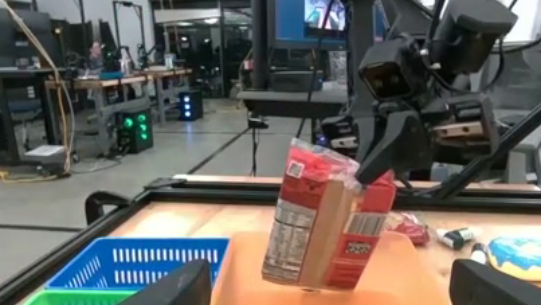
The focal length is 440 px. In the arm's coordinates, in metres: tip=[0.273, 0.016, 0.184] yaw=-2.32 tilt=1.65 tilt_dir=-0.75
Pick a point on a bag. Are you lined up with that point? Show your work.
Bag: at (325, 218)
Where the gripper would land if it went straight down: below the image
Error right in the image ≈ 0.019 m
Error up in the image ≈ 0.253 m
Image right, in the arm's axes = (cos(yaw), sin(yaw)) = (cos(-2.32), sin(-2.32)) = (-0.681, -0.732)
Image up, in the arm's axes = (-sin(yaw), cos(yaw)) = (0.732, -0.681)
Move = error right × image right + error up × image up = 0.019 × (-0.681, -0.732) + 0.253 × (0.732, -0.681) = (0.172, -0.186) m
Target = tip + move = (0.273, 0.016) + (0.172, -0.186) = (0.445, -0.170) m
Length of the move = √(0.172² + (-0.186)²) = 0.253 m
Lined up (within 0.02 m)? 0.253 ≥ 0.02, so no
